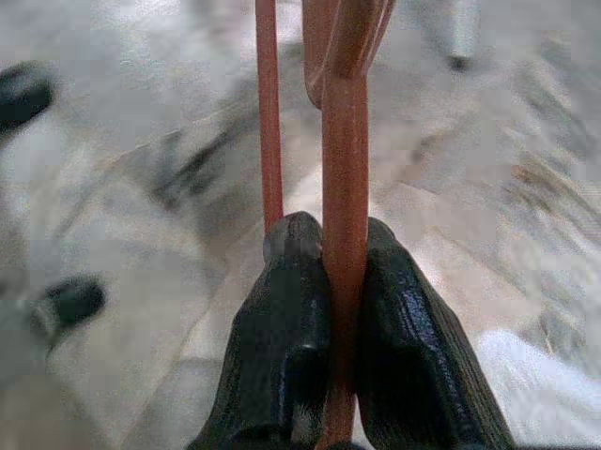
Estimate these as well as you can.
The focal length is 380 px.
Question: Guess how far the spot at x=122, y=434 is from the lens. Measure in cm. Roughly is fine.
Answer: 61cm.

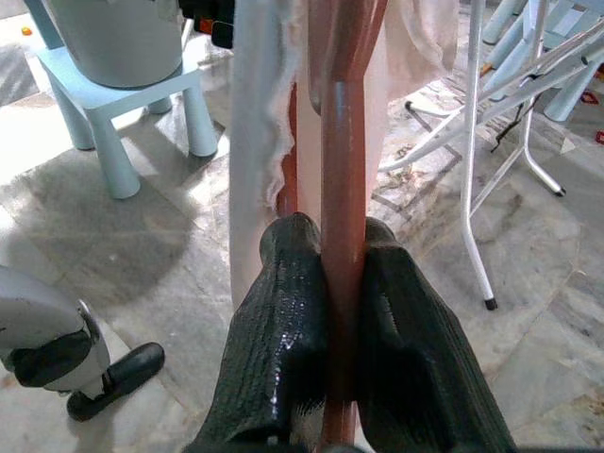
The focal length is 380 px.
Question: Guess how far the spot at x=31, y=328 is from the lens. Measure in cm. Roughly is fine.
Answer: 39cm.

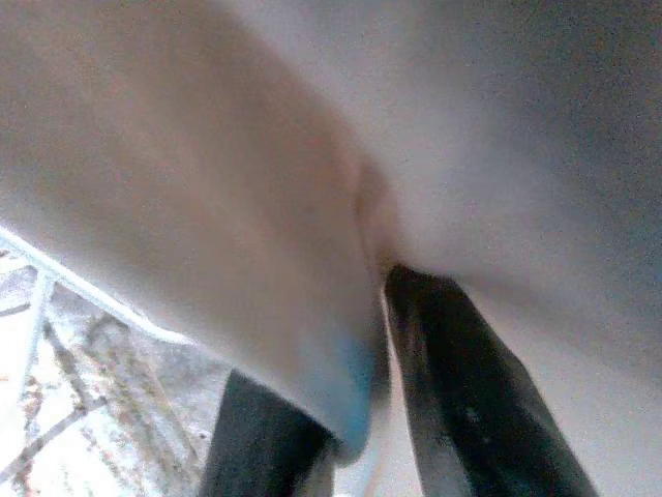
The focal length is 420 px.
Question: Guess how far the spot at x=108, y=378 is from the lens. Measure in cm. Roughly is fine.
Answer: 86cm.

